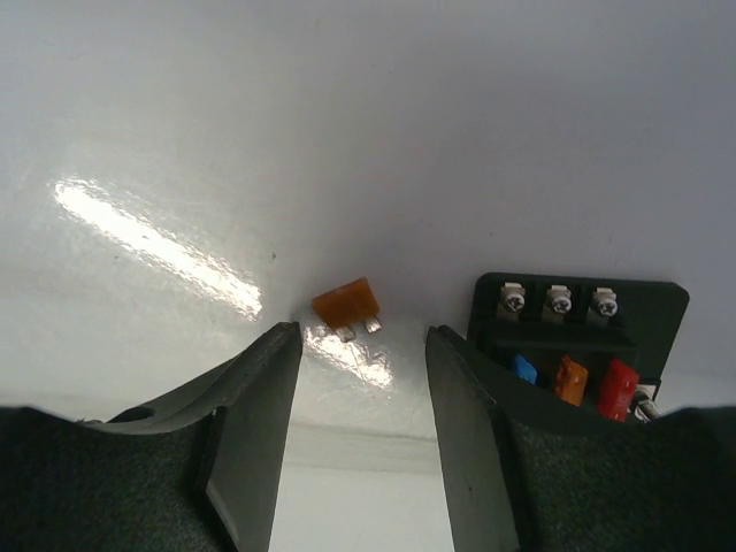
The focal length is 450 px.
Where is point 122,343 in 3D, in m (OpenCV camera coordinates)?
(-0.083, 0.021, 0.149)

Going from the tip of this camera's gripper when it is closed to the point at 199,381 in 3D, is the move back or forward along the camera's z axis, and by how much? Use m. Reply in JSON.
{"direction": "back", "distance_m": 0.056}

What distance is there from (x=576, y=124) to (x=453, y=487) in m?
0.103

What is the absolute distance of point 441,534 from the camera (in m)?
0.187

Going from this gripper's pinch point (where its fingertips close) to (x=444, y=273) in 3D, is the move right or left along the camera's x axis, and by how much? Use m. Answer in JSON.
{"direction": "right", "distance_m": 0.029}

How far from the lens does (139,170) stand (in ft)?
0.422

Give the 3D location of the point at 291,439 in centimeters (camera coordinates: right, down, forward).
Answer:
(-2.9, 5.9, 16.6)

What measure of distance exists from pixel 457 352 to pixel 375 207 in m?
0.049

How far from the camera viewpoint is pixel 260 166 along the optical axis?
0.424 feet

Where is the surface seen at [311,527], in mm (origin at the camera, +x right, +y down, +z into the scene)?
(-25, 101, 183)

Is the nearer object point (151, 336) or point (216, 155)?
point (216, 155)

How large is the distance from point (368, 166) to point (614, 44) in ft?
0.241

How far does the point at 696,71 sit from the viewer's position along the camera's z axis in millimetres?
123

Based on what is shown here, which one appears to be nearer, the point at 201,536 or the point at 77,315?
the point at 201,536

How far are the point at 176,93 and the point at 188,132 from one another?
10mm

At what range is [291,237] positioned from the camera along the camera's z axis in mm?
137

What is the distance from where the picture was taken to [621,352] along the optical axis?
0.131 m

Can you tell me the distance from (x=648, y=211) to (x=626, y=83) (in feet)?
0.127

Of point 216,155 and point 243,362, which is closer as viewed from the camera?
point 243,362

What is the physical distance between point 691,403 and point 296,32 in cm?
18.3

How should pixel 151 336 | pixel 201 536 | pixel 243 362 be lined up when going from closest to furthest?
pixel 201 536 < pixel 243 362 < pixel 151 336

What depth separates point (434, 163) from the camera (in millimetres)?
130

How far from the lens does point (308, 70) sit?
120 mm

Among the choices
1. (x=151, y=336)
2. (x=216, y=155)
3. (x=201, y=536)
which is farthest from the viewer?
(x=151, y=336)

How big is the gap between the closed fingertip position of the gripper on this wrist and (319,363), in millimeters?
17

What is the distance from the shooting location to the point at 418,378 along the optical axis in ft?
0.516

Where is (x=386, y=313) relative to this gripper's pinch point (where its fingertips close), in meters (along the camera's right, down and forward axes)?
(0.011, -0.007, -0.001)
